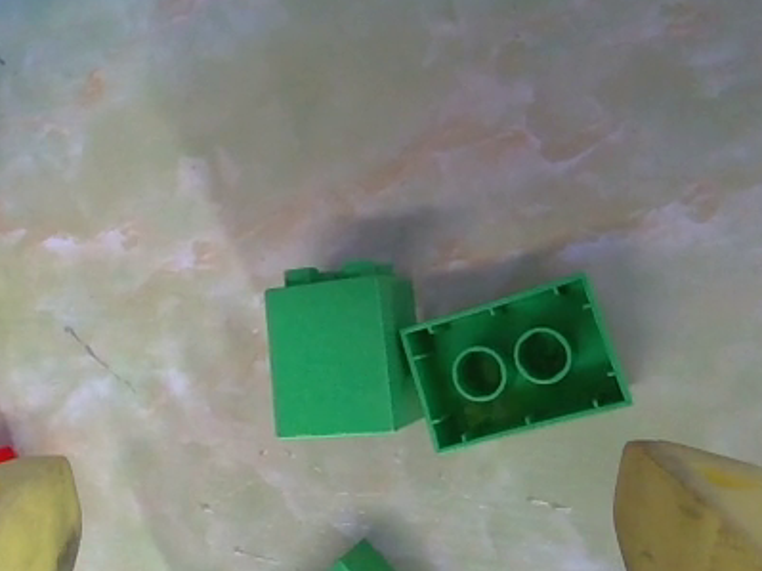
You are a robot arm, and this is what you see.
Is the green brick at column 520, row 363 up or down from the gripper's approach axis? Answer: Down
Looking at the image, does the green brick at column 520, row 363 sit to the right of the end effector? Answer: Yes
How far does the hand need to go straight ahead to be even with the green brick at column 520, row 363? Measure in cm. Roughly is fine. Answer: Around 8 cm
